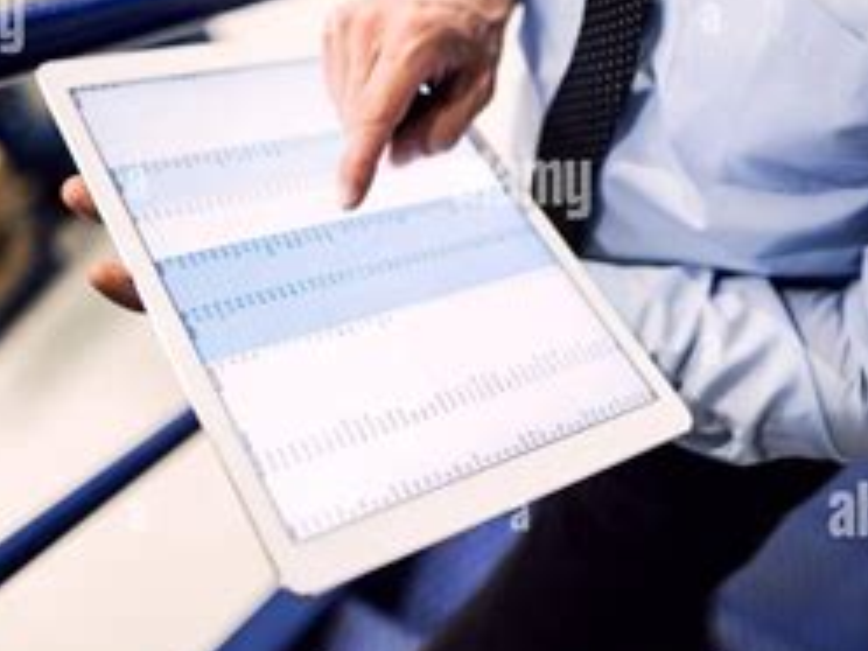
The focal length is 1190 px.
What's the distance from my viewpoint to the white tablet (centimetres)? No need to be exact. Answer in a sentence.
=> The white tablet sits about 58 cm away.
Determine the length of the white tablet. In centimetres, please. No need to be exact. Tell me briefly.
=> 32 cm or so.
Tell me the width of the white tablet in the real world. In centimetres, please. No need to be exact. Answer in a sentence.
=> My estimate is 20 cm.
